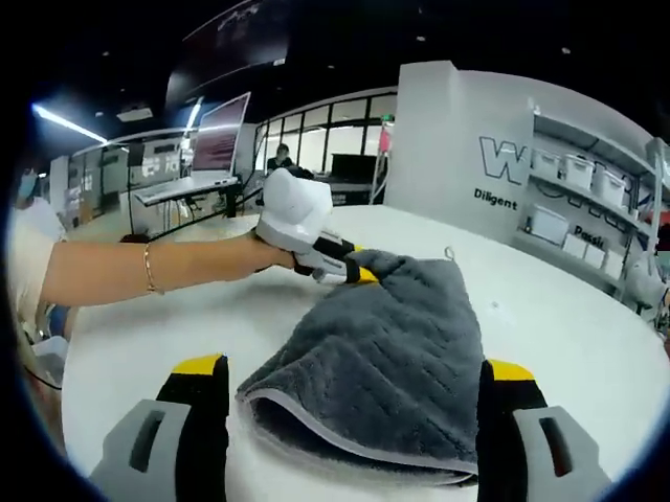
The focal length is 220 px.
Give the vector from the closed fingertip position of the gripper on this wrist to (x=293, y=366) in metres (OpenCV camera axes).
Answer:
(-0.046, 0.013, 0.001)

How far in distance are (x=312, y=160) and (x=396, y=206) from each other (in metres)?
2.77

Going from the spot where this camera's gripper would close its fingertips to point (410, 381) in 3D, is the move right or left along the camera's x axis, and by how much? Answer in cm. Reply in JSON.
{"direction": "right", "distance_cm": 3.7}

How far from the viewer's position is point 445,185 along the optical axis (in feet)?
7.62

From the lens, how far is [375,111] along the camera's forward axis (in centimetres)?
322.4

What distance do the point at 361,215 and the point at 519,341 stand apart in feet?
2.24

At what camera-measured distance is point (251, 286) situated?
302 millimetres

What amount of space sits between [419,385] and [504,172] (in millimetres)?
2592

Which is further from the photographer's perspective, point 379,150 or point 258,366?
point 379,150

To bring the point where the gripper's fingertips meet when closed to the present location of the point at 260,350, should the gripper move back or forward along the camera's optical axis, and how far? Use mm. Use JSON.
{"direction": "forward", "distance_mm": 69}

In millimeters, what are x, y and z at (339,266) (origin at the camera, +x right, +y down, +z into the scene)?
(-9, 6, 276)

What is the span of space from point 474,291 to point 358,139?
3991 mm

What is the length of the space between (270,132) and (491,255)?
6711mm

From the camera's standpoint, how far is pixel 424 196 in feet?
8.21

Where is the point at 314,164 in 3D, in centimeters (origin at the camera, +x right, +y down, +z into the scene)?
(-71.5, -213.1, 454.7)

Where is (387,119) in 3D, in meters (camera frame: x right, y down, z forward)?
(0.680, -2.360, 3.119)

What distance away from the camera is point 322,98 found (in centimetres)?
362.7

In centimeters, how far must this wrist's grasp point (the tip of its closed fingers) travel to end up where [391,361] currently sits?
4.9

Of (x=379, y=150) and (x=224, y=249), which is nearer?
(x=224, y=249)

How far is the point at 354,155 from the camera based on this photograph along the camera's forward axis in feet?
11.10

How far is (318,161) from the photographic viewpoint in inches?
175.26

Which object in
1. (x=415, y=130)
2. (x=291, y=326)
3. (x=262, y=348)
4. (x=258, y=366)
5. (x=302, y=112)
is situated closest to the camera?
(x=258, y=366)

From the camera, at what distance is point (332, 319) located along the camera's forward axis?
198 millimetres

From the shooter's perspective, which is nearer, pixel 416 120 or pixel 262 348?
pixel 262 348

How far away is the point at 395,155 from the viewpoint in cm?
256.0

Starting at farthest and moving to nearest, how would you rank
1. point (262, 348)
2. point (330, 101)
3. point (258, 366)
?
1. point (330, 101)
2. point (262, 348)
3. point (258, 366)

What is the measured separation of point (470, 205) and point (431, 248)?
2.12 m
